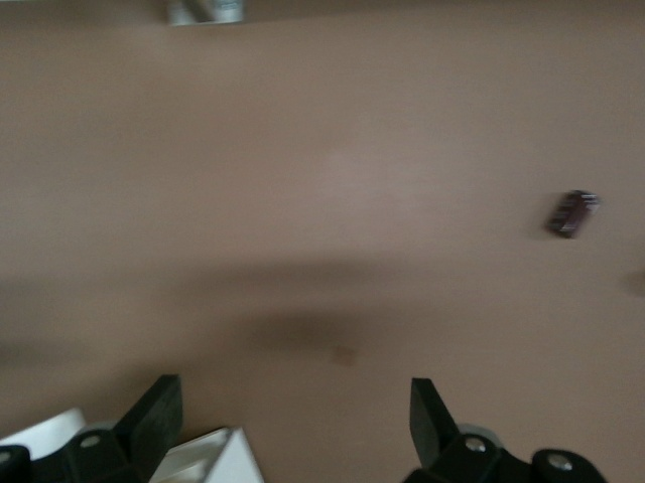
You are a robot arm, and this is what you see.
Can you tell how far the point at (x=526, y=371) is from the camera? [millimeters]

approximately 479 millimeters

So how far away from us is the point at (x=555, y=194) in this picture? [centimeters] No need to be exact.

approximately 46 centimeters

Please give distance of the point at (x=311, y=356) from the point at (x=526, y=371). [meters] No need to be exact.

approximately 0.27 meters

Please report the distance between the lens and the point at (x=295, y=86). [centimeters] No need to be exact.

approximately 47 centimeters

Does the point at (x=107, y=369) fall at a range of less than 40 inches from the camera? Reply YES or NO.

YES

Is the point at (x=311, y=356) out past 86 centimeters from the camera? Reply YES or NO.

NO

